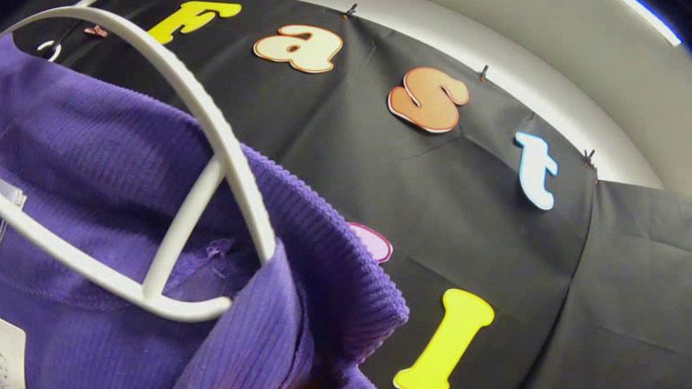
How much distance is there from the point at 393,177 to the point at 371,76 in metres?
0.322

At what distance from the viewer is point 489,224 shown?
0.634 m

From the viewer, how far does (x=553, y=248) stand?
666mm

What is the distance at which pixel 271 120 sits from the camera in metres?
0.596

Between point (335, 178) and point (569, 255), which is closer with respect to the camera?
point (335, 178)

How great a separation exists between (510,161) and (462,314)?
48.3 cm

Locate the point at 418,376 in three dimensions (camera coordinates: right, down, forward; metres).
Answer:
(0.162, 0.423, 0.482)

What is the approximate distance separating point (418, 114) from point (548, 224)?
49.8 cm

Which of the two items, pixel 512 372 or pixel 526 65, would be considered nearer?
pixel 512 372

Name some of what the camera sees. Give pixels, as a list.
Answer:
- white hanger (186, 223)
- purple garment (111, 314)

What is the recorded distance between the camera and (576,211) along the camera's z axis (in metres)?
0.740

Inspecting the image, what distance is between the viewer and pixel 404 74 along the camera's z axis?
731 millimetres

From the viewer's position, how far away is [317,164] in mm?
584

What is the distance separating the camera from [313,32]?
0.714 meters

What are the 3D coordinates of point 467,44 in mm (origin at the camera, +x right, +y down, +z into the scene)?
(491, -723, 976)

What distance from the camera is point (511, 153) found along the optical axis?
0.729m

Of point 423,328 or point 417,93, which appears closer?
point 423,328

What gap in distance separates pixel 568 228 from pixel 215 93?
1050mm
